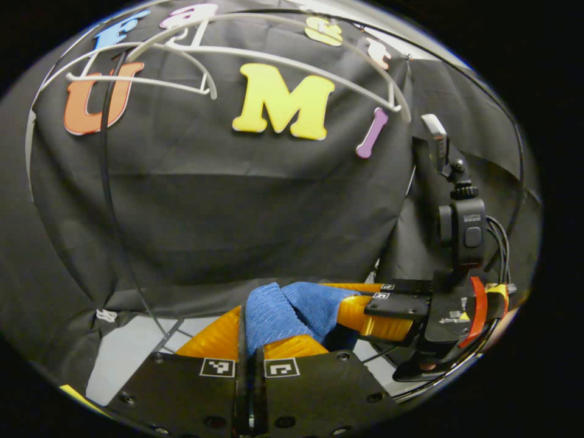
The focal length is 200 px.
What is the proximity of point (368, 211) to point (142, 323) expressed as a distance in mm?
1096

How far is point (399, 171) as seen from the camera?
73.5 cm

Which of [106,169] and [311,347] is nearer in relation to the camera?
[311,347]

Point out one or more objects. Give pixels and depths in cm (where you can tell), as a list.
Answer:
- thin black upright rod (106,182): 29.1 cm
- pale floor (126,356)
- blue ribbed cloth (278,306)

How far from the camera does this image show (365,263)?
0.809 meters

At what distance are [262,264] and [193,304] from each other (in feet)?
1.165

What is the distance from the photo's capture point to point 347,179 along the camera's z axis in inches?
28.00

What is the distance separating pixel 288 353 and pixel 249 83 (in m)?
0.653

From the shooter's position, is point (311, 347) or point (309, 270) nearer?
point (311, 347)

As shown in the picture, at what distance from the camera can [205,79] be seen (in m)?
0.376

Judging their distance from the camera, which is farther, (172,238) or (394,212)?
(394,212)

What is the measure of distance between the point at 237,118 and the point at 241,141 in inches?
3.22

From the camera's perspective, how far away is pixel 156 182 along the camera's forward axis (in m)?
0.464

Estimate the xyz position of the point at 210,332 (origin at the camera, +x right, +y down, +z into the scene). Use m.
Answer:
(-0.044, 0.076, 0.088)

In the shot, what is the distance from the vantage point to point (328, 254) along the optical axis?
2.553ft

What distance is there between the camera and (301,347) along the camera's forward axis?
78 mm

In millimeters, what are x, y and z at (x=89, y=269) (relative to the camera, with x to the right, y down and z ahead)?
(-768, 229, 415)

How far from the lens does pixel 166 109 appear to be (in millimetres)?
375
